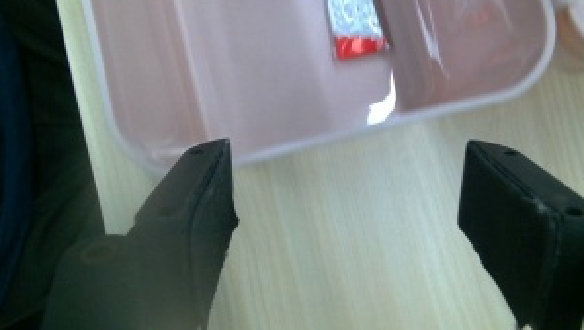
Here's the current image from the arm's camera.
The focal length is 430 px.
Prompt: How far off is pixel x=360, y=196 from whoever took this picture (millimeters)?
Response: 268

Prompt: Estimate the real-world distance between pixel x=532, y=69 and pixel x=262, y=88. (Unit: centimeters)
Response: 16.3

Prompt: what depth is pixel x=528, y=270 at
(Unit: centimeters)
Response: 7.6

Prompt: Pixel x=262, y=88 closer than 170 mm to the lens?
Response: no

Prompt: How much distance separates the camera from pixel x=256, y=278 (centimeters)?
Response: 27.1

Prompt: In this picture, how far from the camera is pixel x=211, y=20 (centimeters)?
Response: 26.8

